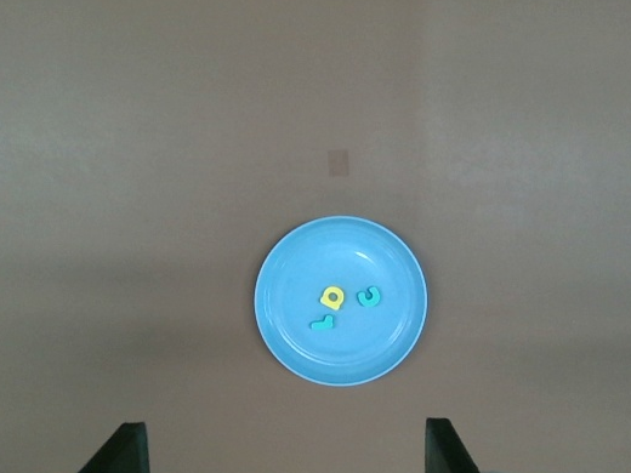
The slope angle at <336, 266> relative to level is 0 deg.
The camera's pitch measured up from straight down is 3 deg.
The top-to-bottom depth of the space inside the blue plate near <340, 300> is 1.9 cm.
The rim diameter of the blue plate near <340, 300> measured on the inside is 18.6 cm.
